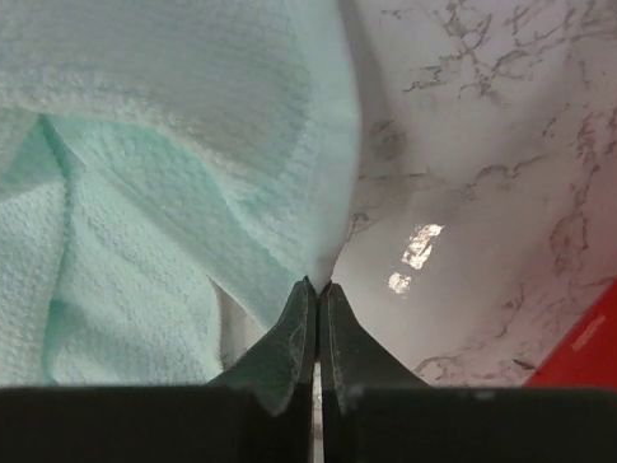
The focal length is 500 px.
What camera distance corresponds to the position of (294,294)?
0.132 meters

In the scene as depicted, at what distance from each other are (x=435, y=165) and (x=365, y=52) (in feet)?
0.135

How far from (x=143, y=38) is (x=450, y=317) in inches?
5.42

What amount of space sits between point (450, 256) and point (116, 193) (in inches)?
4.72

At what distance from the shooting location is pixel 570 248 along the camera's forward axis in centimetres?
15.5

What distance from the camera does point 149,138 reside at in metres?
0.163

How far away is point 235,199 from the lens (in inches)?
6.22

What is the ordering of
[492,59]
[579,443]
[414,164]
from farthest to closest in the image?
1. [414,164]
2. [492,59]
3. [579,443]

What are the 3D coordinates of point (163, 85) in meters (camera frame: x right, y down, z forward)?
(-0.042, -0.042, 0.145)

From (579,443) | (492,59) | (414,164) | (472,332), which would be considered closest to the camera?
(579,443)

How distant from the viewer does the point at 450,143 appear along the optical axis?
15.2 centimetres

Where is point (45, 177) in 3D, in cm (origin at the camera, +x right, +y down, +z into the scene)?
(-9.8, -2.0, 18.8)

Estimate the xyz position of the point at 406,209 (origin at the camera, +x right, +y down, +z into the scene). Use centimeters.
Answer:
(3.3, -0.7, 16.6)

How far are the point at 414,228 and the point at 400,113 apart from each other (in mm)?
39

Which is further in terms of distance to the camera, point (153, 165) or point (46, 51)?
point (153, 165)

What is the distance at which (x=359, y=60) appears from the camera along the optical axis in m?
0.149

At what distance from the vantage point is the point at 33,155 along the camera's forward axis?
0.181 metres

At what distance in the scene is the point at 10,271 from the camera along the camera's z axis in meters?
0.209

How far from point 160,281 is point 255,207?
2.71 inches

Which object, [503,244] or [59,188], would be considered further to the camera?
[59,188]

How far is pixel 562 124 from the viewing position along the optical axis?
139 millimetres

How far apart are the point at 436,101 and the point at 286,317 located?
0.080 m

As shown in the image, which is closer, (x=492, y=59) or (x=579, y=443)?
(x=579, y=443)
